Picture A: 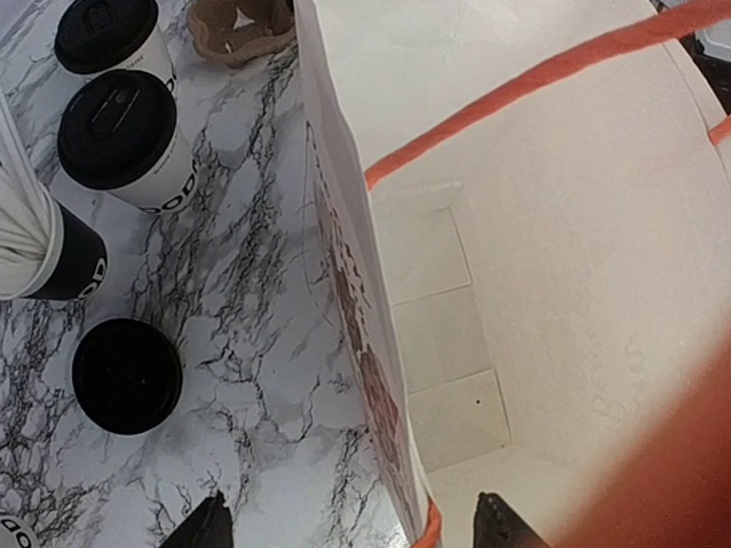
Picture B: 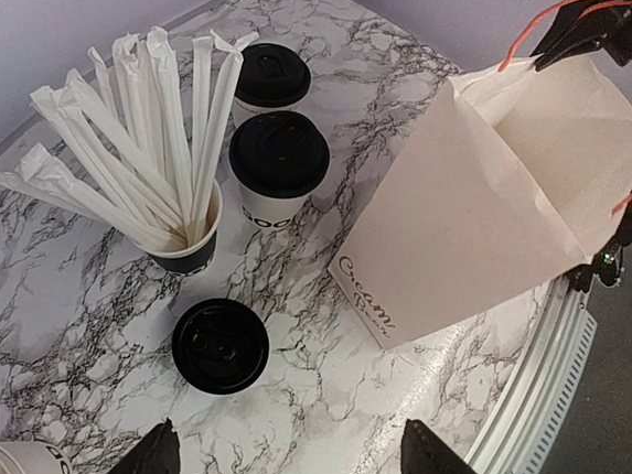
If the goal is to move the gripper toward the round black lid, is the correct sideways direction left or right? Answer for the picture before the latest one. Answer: Left.
